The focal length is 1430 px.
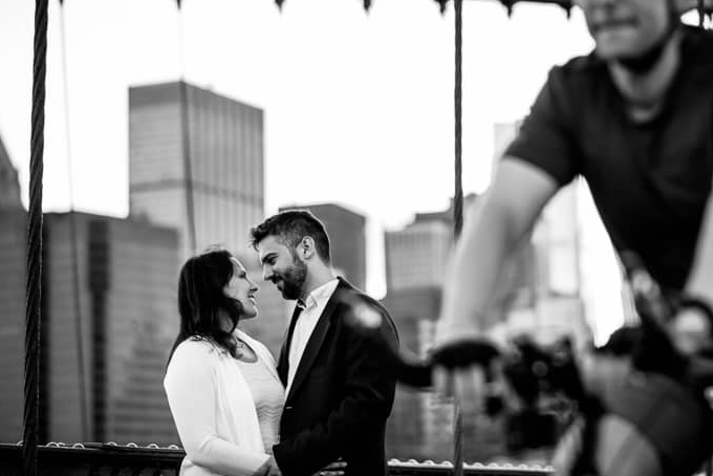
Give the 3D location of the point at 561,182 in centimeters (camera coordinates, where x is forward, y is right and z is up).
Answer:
(191, 27, 7)

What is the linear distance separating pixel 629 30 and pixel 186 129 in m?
9.91

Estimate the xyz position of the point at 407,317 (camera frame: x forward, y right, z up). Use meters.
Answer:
(54.35, 1.94, -3.01)

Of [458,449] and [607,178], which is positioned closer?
[607,178]

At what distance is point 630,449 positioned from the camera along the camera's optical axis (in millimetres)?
1687

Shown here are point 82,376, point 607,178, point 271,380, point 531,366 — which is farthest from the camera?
point 82,376

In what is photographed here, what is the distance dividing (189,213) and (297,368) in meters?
5.52

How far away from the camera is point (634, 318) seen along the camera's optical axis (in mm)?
1839

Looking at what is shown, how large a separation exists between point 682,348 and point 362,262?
150ft

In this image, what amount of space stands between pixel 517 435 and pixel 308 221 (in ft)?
10.5

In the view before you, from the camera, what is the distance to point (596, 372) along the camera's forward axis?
155 cm

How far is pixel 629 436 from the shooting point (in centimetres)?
170

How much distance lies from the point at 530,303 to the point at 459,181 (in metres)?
3.10

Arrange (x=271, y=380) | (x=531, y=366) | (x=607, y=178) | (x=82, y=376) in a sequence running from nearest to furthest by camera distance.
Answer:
1. (x=531, y=366)
2. (x=607, y=178)
3. (x=271, y=380)
4. (x=82, y=376)

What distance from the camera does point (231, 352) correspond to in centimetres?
446

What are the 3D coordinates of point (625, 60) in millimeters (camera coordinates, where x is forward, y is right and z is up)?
(1790, 339, 224)

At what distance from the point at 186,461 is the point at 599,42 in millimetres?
2912

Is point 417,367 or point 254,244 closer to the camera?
point 417,367

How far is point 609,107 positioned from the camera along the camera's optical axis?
1870mm

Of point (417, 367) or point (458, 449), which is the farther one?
point (458, 449)

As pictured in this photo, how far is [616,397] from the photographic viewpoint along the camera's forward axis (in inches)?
67.2

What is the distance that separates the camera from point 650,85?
71.6 inches

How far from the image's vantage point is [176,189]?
57.8 meters
